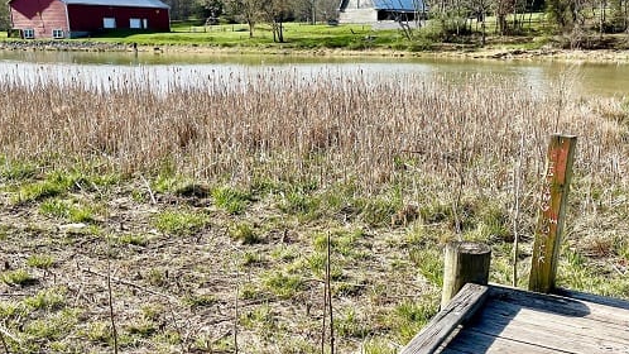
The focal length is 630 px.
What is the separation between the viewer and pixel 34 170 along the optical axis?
8233 mm

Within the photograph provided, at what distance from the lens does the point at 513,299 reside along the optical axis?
11.6 feet

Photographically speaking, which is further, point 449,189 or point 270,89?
point 270,89

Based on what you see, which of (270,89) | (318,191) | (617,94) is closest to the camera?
(318,191)

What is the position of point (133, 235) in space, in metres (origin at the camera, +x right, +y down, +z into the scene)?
(-1.69, 0.54, 5.95)

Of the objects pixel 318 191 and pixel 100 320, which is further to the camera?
pixel 318 191

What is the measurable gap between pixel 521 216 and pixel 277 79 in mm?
6779

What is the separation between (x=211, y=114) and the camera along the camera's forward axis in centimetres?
950

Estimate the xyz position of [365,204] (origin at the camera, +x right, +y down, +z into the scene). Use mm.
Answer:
(543, 285, 6671)

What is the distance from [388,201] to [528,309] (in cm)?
328

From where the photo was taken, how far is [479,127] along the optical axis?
877 centimetres

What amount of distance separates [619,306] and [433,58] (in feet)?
108

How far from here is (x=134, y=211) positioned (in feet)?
22.0

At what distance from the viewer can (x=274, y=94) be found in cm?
1068

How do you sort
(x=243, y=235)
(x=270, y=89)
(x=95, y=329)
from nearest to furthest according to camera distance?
(x=95, y=329) → (x=243, y=235) → (x=270, y=89)

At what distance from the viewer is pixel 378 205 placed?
6.59m

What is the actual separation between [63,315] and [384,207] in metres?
3.31

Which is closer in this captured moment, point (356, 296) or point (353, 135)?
point (356, 296)

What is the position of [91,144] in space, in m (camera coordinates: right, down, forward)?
(-3.17, -0.46, 9.05)

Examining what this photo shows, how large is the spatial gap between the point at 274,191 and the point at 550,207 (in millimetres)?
4180

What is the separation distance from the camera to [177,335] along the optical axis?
13.5 ft

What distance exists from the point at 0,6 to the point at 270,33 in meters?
28.3

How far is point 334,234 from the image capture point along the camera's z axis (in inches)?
237
